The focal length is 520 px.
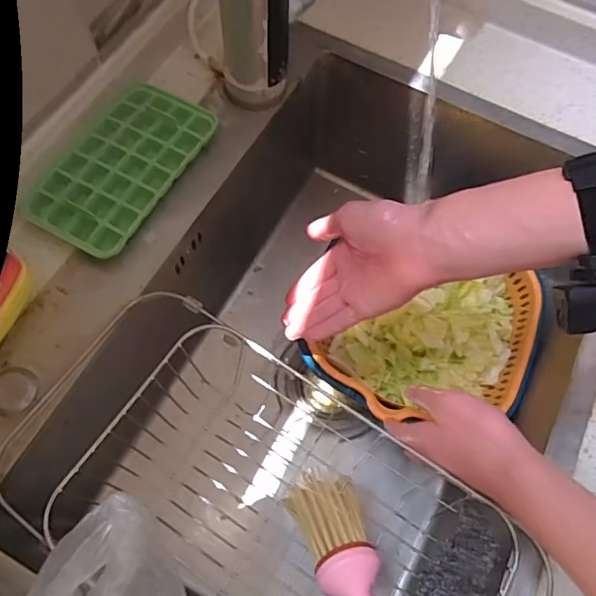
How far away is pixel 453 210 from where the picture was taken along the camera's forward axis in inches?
14.00

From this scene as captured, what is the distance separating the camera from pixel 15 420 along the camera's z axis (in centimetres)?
39.3

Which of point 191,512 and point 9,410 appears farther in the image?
point 191,512

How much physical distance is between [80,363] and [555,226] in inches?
14.38

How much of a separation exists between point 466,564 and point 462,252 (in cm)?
24.2

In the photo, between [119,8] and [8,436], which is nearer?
[8,436]

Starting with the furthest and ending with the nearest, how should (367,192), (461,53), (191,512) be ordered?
(367,192) → (461,53) → (191,512)

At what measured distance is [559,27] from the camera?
0.565 meters

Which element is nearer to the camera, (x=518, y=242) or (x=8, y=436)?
(x=518, y=242)

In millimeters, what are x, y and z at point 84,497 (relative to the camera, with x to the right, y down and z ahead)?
(-225, 210, 544)

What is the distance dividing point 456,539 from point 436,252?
240 millimetres

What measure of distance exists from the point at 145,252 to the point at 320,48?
0.999 feet

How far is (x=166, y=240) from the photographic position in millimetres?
470

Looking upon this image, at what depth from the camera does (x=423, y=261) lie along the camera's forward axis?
1.178 feet

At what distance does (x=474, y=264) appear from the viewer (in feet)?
1.148

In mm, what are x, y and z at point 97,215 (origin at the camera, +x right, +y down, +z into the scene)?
(-174, -72, 448)

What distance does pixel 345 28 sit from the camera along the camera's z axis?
590 mm

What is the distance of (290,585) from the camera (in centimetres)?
43.2

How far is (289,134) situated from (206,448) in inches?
16.38

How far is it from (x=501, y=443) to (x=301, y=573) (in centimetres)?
21.2

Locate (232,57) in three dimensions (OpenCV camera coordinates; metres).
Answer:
(-0.062, -0.226, 0.486)

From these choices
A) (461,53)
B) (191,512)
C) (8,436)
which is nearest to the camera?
(8,436)

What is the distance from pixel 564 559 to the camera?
29.8 centimetres
